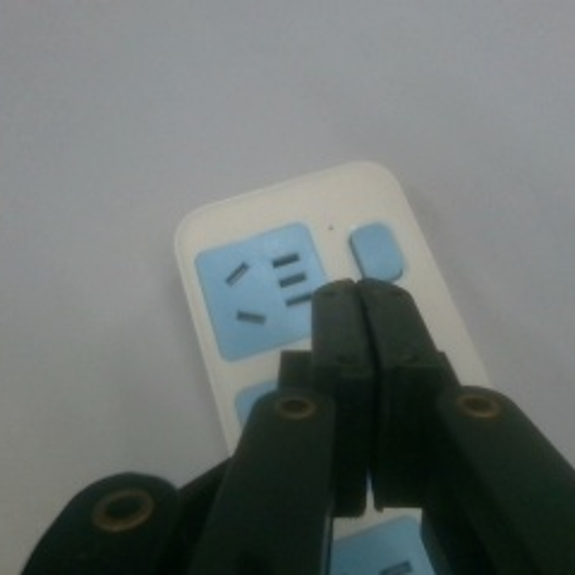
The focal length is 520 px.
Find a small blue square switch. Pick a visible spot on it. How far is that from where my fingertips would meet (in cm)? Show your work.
Where the fingertips would meet: at (351, 317), depth ≈ 11.2 cm
Small blue square switch: at (377, 252), depth ≈ 15.3 cm
Forward = object depth - fingertip depth = 15.3 - 11.2 = 4.1 cm
Right of the fingertips ≈ 1.1 cm
Down from the fingertips ≈ -1.7 cm
Distance = sqrt(forward^2 + right^2 + down^2) = sqrt(4.1^2 + 1.1^2 + (-1.7)^2) = 4.6 cm
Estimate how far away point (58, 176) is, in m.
0.197
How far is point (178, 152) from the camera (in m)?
0.200
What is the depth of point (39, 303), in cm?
17.9
